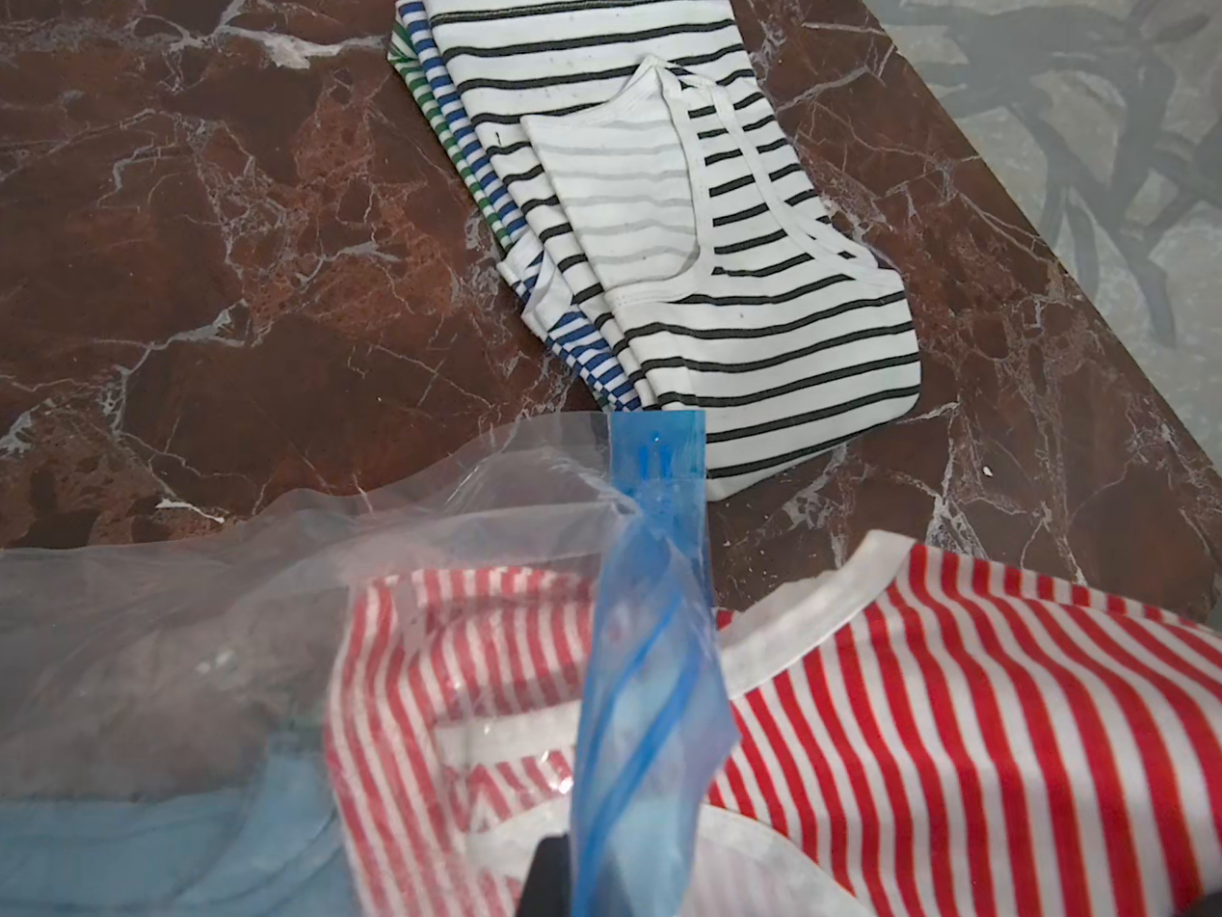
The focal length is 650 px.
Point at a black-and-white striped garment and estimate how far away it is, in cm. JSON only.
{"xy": [759, 320], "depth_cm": 37.3}
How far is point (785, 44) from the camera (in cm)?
47.9
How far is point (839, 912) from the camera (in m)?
0.18
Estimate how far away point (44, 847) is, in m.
0.22
